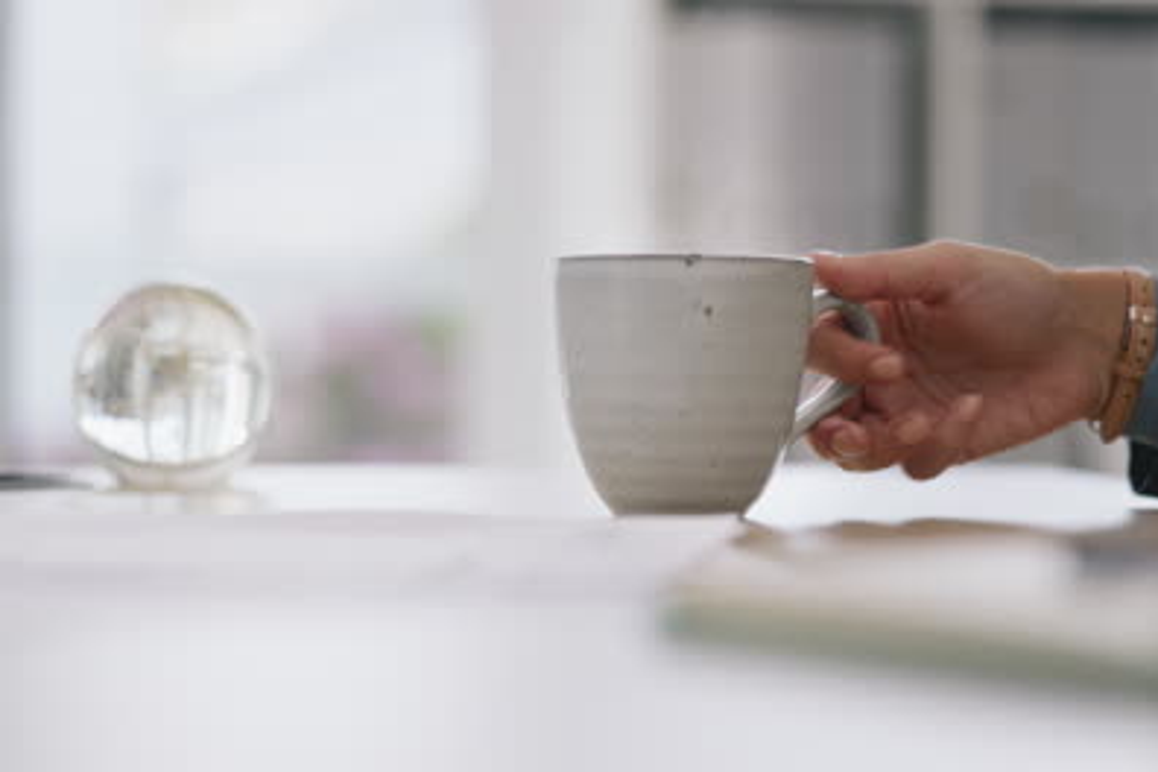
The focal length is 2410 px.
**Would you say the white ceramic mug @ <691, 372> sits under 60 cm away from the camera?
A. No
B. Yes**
A

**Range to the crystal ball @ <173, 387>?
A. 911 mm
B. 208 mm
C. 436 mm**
A

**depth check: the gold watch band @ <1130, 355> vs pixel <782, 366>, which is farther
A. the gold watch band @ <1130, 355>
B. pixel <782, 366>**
A

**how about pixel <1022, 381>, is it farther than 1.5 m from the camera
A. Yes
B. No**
B

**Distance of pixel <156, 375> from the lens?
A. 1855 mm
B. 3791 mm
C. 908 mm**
C

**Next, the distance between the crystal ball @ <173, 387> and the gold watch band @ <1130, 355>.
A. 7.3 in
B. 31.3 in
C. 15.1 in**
C

